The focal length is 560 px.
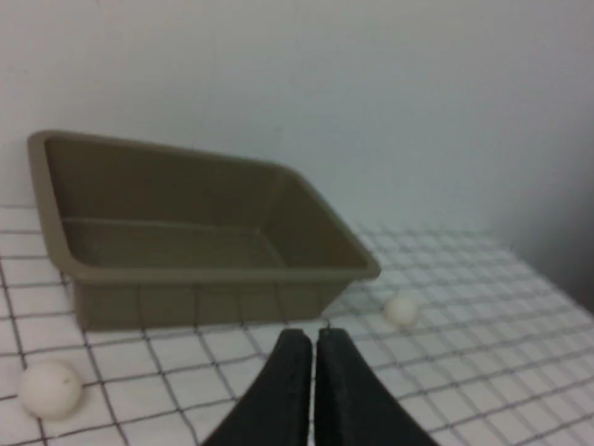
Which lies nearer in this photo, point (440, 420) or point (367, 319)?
point (440, 420)

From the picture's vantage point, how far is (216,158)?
62.2 centimetres

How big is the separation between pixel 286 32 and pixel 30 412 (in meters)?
0.421

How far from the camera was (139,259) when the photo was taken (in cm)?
57.4

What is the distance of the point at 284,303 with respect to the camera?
529 millimetres

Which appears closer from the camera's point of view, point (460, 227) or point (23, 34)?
point (23, 34)

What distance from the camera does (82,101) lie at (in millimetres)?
548

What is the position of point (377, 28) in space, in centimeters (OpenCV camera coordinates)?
(8.9, -21.5, 62.3)

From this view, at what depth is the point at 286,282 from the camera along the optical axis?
1.596 feet

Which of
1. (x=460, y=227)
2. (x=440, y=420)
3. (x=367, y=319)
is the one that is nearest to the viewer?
(x=440, y=420)

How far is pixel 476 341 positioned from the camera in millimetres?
691

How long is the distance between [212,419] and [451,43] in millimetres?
506

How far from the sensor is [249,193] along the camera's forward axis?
66.2 cm

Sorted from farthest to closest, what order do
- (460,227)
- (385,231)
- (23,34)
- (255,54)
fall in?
(460,227)
(385,231)
(255,54)
(23,34)

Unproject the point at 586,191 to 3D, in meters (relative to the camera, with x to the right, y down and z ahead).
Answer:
(0.506, -0.055, 0.977)

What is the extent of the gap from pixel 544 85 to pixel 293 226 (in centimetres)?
41.0

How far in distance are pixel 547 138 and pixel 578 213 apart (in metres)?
0.235

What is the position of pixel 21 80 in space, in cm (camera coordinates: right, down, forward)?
(-25.0, -12.9, 51.5)

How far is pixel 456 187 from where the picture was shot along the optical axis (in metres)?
0.837

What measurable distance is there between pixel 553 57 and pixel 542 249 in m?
0.413

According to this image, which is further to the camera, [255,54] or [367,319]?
[367,319]

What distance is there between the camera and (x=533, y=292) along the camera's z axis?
2.944ft

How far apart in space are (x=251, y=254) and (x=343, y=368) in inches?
22.54
